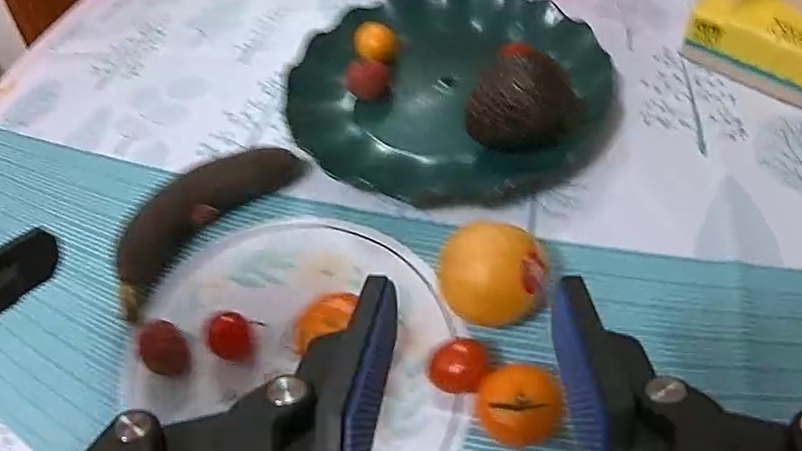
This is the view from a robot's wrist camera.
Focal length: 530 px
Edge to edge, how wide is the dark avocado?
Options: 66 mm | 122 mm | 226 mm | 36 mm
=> 66 mm
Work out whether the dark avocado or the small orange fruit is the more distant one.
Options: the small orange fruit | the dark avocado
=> the small orange fruit
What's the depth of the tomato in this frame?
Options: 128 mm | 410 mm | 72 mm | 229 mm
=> 229 mm
